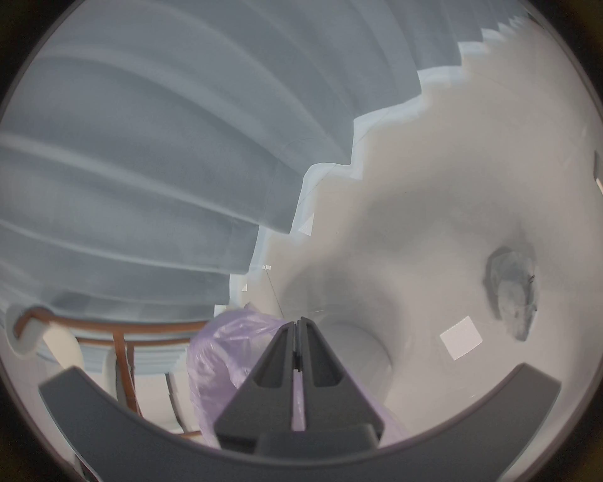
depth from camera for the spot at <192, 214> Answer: About 33.5 centimeters.
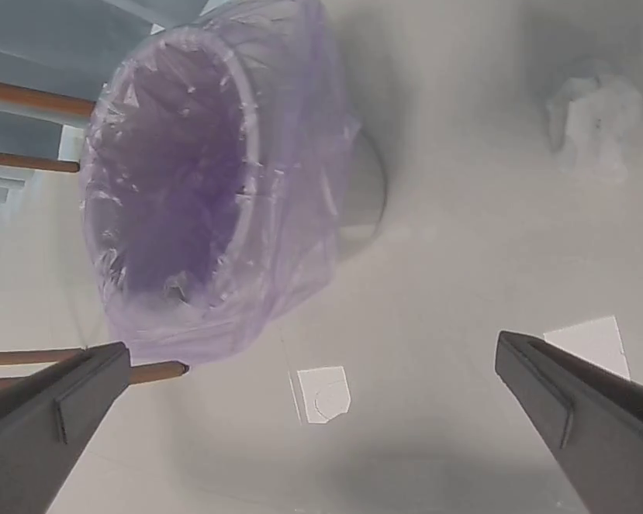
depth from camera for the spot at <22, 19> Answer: About 44.4 centimeters.
